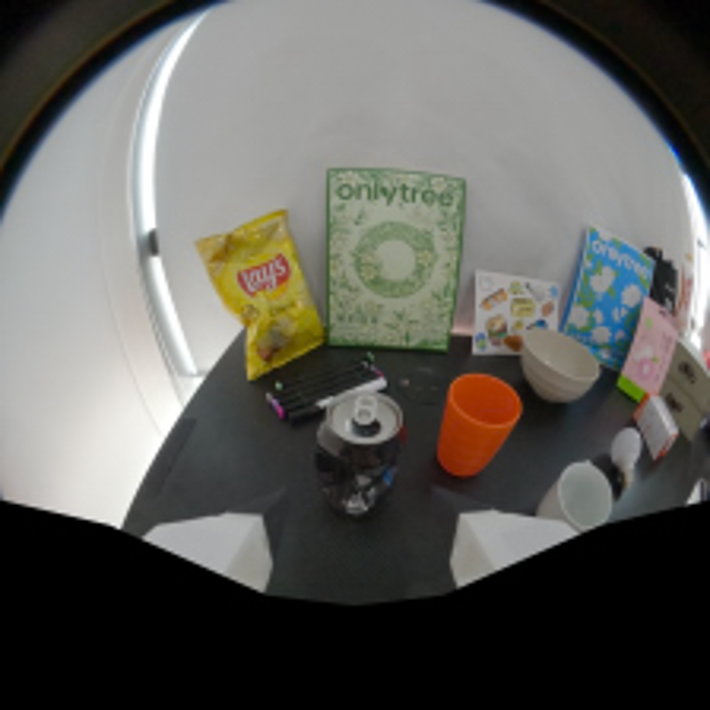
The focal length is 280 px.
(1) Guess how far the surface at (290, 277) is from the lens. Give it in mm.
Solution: Roughly 396 mm.
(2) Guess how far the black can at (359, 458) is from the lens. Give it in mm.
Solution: Roughly 176 mm.
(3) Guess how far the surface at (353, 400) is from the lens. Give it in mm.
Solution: Roughly 206 mm.
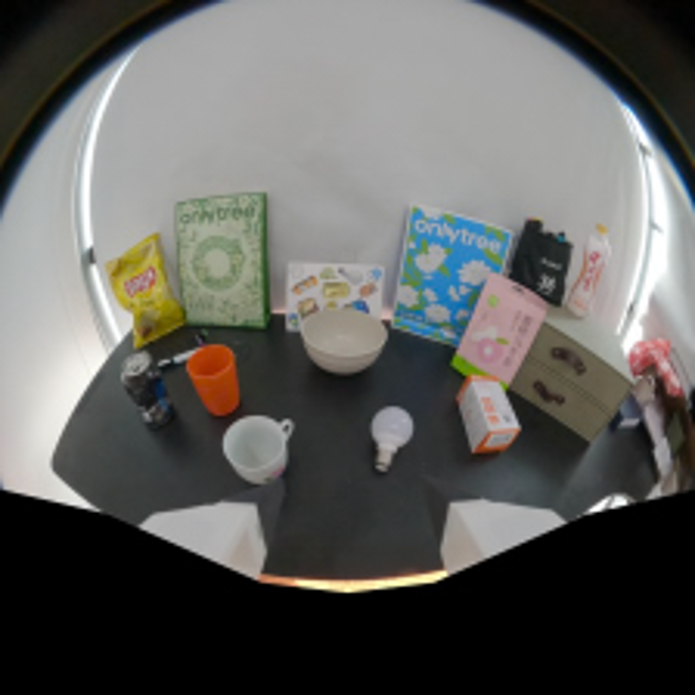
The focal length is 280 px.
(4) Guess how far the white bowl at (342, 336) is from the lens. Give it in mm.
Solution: Roughly 543 mm.
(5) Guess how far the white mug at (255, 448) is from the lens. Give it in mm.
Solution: Roughly 325 mm.
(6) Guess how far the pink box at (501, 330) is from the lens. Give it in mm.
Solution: Roughly 442 mm.
